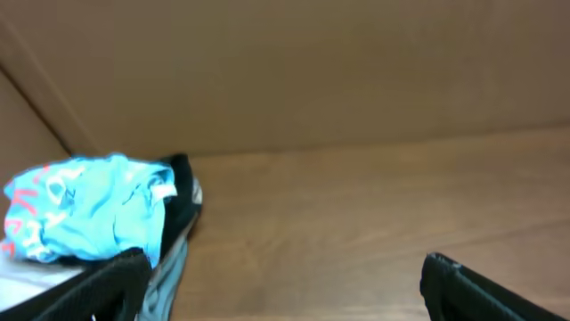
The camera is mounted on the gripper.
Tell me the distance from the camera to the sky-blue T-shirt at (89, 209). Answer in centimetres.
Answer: 35.7 cm.
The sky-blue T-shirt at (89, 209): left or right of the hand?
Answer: Left.
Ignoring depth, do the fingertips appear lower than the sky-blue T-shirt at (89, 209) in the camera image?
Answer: Yes.
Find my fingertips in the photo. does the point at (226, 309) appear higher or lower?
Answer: Lower.
